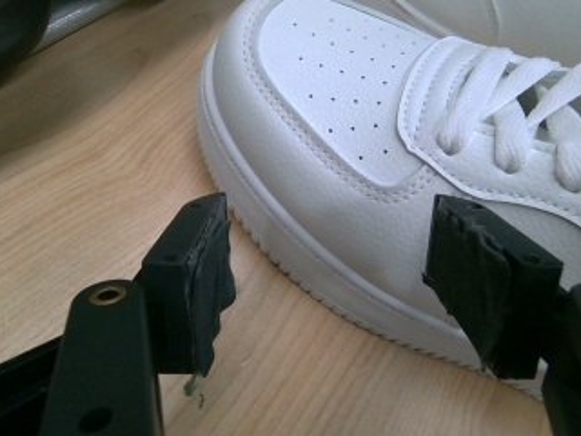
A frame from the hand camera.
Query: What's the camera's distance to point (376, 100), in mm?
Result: The depth is 124 millimeters.
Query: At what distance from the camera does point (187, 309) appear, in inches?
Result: Looks like 2.8 inches.
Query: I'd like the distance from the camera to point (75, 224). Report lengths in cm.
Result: 14.7 centimeters from the camera.
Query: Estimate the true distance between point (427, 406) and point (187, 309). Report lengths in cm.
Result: 11.7 centimeters or so.
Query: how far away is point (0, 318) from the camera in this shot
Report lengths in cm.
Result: Somewhere near 12.9 centimeters.
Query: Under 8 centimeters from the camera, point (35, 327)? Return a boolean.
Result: False
